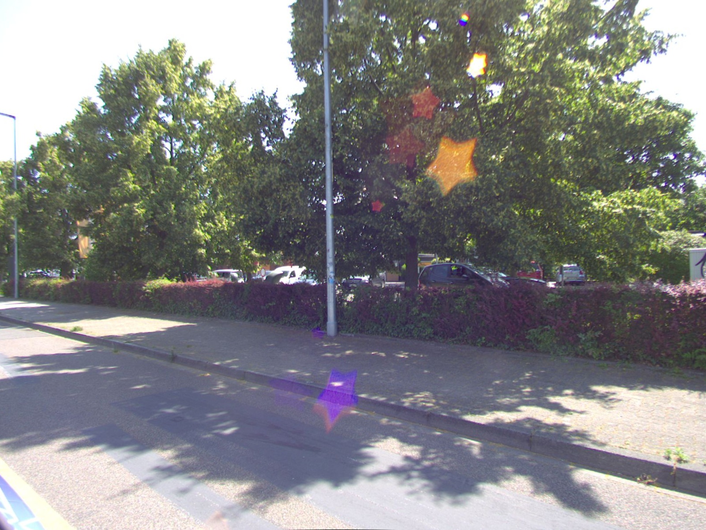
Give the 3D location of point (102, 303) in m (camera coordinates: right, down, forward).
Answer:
(-9.82, 1.46, 17.02)

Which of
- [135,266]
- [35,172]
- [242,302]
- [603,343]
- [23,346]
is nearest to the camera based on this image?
[603,343]

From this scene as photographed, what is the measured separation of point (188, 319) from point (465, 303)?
28.0 ft

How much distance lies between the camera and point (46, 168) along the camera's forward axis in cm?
2474

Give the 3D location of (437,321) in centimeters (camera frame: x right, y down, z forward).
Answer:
(150, 99, 794)

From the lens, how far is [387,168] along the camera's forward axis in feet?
30.3

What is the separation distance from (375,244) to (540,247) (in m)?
4.02

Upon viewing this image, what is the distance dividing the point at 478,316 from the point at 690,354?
2.84 meters

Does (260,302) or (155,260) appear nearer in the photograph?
(260,302)

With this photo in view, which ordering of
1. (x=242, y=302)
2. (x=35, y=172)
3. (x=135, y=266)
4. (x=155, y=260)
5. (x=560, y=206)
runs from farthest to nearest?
(x=35, y=172)
(x=135, y=266)
(x=155, y=260)
(x=242, y=302)
(x=560, y=206)

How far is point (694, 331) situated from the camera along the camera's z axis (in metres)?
5.76

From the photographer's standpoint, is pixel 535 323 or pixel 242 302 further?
pixel 242 302

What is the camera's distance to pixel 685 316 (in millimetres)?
5812

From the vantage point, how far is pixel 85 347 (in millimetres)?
9443

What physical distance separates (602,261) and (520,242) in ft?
7.28

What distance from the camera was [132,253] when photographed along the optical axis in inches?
760

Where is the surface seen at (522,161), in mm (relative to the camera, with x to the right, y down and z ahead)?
(3046, -1807, 7983)

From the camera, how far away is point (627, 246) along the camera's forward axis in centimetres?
850

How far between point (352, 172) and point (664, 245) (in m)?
6.50

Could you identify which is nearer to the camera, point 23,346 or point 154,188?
point 23,346

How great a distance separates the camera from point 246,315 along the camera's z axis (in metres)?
11.3

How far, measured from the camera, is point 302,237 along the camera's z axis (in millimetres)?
11235

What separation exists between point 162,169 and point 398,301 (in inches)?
501
